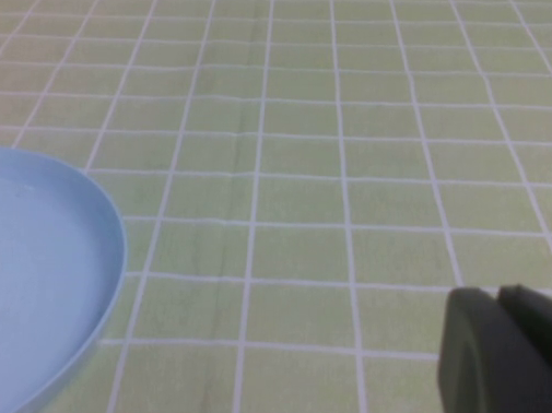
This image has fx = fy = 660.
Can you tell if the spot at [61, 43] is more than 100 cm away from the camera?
nope
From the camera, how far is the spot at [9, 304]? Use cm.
approximately 29.5 cm
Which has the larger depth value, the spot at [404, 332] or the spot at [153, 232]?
the spot at [153, 232]
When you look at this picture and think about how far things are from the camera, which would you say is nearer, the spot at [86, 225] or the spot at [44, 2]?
the spot at [86, 225]
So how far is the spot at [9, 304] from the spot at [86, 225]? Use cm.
approximately 5.5 cm
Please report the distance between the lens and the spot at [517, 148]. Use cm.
approximately 41.0 cm
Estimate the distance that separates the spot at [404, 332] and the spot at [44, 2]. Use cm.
approximately 43.6 cm
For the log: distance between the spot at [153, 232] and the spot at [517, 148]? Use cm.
approximately 22.5 cm
